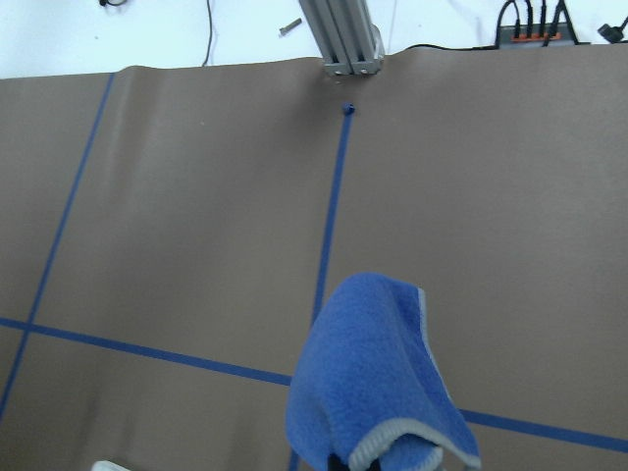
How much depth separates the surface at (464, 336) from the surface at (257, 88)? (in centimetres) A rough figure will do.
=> Something like 18 cm.
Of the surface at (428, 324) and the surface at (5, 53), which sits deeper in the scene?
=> My answer is the surface at (5, 53).
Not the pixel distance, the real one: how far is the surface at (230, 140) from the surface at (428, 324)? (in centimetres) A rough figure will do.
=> approx 35 cm
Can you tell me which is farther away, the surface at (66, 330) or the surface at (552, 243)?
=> The surface at (66, 330) is deeper.
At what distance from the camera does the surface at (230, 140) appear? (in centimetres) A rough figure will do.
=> Approximately 60 cm.
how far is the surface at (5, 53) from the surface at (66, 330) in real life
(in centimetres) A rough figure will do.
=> That's roughly 79 cm.
